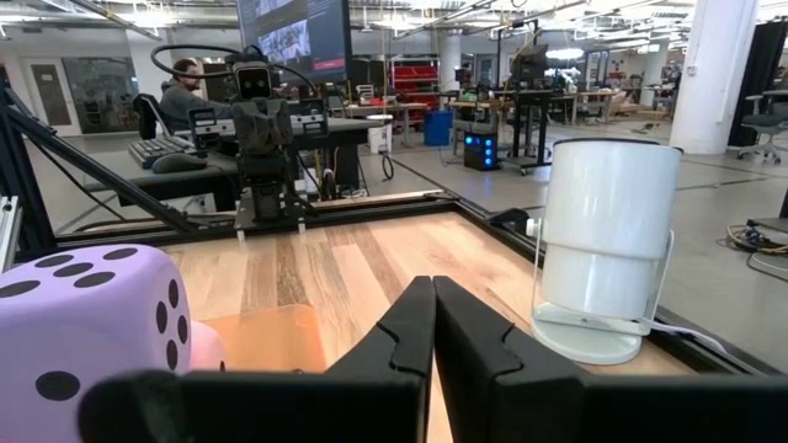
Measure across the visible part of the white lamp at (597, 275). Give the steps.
True size ≈ 20.1 cm
Edges: (589, 362), (610, 139)
Size in pixels = sqrt((610 - 589)^2 + (362 - 139)^2) = 224 px
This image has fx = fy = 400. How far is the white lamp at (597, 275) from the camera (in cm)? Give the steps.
Distance from the camera = focal length * true size / size in pixels = 400 * 20.1 / 224 = 35.9 cm
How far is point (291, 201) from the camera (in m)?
0.762
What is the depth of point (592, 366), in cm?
36.5
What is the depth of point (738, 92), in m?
4.698
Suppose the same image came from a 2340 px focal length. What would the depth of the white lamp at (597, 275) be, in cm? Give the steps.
Distance from the camera = focal length * true size / size in pixels = 2340 * 20.1 / 224 = 210.0 cm
